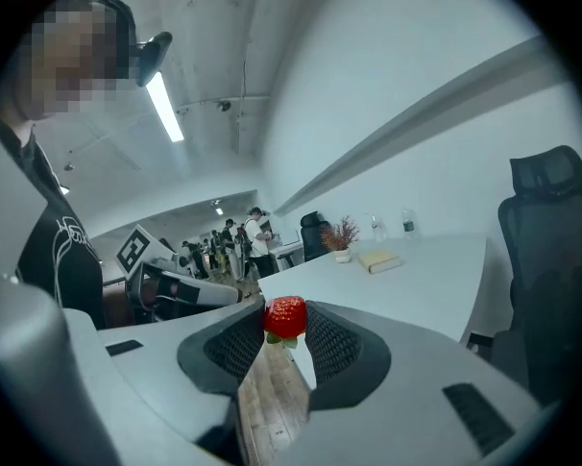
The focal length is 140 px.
Query: The spot at pixel [166, 255] vs the red strawberry seen at [286, 317]: is the first one nearer the camera?
a) Yes b) No
Result: b
Query: Can you tell if the spot at pixel [160, 174] is more than 500 cm away from the camera?
a) No b) Yes
Result: a
Query: Report the depth value at the spot at pixel [418, 200].
a) 42.5 cm b) 74.5 cm
Result: b
Query: how far apart the red strawberry seen at [286, 317] and the spot at pixel [310, 213]
a) 181.3 cm b) 260.8 cm
Result: a
Query: Depth comparison between the spot at pixel [312, 134] and the spot at pixel [311, 248]: which is farther?
a) the spot at pixel [311, 248] b) the spot at pixel [312, 134]
Result: a
Query: whether the spot at pixel [310, 213] is farther from the viewer than the spot at pixel [351, 154]
a) Yes b) No
Result: a
Query: Measure the straight-line distance from the spot at pixel [351, 154] to the spot at pixel [311, 248].
a) 121.3 cm b) 81.3 cm
Result: a
Query: Straight-line distance, the spot at pixel [312, 134] to the spot at pixel [166, 255]?
a) 92.7 cm b) 153.7 cm
Result: b
